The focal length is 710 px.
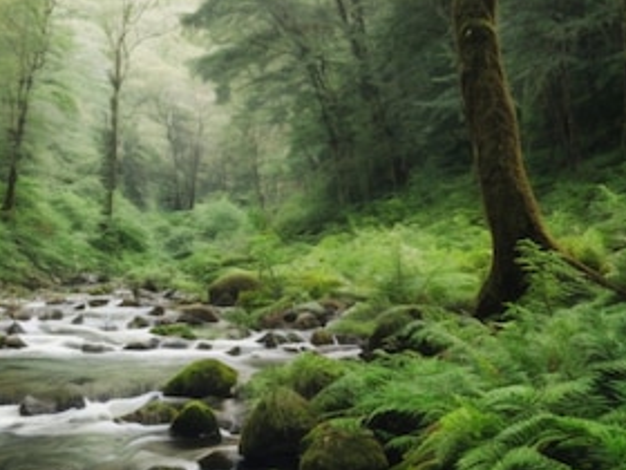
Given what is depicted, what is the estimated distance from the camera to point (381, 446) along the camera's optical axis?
5.95 m

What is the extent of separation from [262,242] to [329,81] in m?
7.16

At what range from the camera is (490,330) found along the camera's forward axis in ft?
24.5

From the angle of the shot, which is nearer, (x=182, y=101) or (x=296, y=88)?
(x=296, y=88)

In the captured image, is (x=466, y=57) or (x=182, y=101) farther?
(x=182, y=101)

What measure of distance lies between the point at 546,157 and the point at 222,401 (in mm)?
16397

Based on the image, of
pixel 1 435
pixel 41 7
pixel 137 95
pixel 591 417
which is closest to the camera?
pixel 591 417

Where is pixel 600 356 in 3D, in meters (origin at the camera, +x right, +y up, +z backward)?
(1.95, -0.82, -5.61)

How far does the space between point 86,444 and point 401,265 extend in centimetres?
574

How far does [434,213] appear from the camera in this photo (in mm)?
19984

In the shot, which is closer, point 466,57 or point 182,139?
point 466,57

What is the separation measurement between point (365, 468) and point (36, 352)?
21.5ft

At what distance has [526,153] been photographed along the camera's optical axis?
2302 cm

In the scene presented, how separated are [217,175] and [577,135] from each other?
123 ft

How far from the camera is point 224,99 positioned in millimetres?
27280

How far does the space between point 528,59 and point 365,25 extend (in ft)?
22.8

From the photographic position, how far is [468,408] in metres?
5.11

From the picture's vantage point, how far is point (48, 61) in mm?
22641

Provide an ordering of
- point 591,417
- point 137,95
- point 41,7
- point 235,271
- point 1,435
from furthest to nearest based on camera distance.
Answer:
point 137,95 > point 41,7 > point 235,271 > point 1,435 > point 591,417

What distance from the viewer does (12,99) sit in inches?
882

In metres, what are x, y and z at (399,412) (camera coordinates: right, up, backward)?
(0.63, -1.38, -6.09)

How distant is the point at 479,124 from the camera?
8.66 meters

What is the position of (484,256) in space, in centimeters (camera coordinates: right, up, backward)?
(263, -28, -1223)
